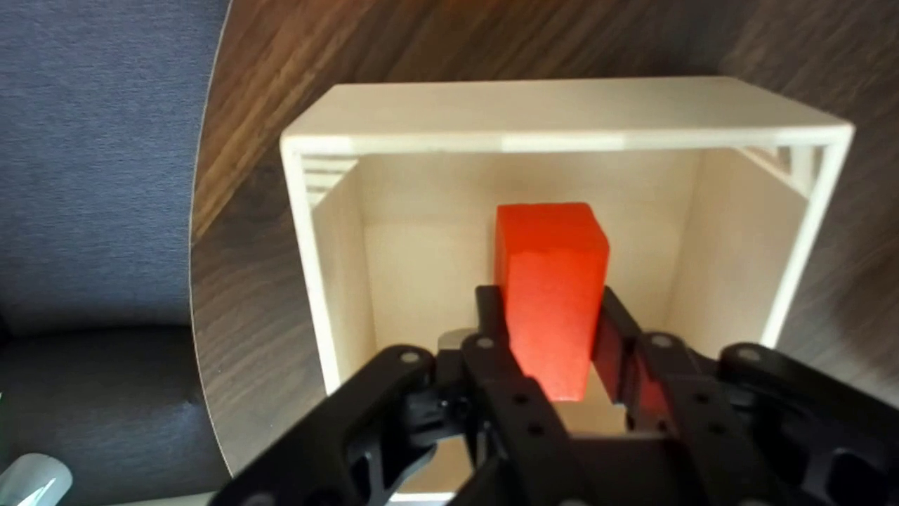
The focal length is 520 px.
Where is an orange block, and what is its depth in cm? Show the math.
Pixel: (555, 263)
Edge pixels: (503, 302), (600, 302)
Span in the image = 600 - 503 = 97 px
Actual span: about 2.8 cm
Distance from the camera = focal length * actual span / span in the image = 520 * 2.8 / 97 = 15.0 cm
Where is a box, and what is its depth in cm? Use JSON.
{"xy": [562, 111], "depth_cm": 13.5}
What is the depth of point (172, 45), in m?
0.745
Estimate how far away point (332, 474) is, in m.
0.086
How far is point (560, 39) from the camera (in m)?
0.165
